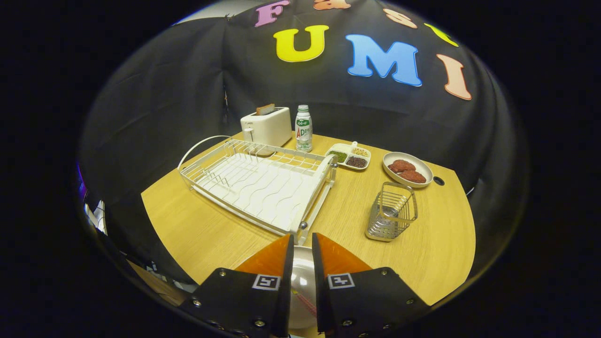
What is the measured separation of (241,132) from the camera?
0.810 metres

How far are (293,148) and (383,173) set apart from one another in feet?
1.190

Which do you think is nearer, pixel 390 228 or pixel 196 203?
pixel 390 228

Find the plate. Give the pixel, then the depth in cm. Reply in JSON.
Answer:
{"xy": [300, 286], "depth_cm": 18.3}

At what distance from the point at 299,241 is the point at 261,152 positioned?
0.373m

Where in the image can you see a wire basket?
[392,211]

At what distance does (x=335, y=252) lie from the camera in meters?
0.106

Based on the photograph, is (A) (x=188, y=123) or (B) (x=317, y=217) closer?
(B) (x=317, y=217)

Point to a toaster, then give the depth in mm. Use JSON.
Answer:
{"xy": [267, 126], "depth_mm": 479}

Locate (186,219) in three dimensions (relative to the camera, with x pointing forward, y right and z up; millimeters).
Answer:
(303, -315, -135)

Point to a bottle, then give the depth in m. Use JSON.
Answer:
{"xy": [304, 127], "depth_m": 0.508}

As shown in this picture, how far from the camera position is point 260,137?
1.595ft

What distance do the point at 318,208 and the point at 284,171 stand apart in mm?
182

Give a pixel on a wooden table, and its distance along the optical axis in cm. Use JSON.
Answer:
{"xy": [211, 226], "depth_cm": 29.6}

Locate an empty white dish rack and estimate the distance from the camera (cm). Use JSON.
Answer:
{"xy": [258, 183], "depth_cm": 40.9}

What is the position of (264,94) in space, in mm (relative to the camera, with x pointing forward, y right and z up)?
(737, -229, 524)

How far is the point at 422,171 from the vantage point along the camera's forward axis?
453 mm

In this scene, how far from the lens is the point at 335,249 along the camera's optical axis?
11.0cm

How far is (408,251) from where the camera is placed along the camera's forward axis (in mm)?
229

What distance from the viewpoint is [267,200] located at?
35.6cm

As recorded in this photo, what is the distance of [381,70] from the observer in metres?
0.452

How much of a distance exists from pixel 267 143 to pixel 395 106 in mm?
585

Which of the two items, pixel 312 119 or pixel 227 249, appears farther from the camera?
pixel 312 119
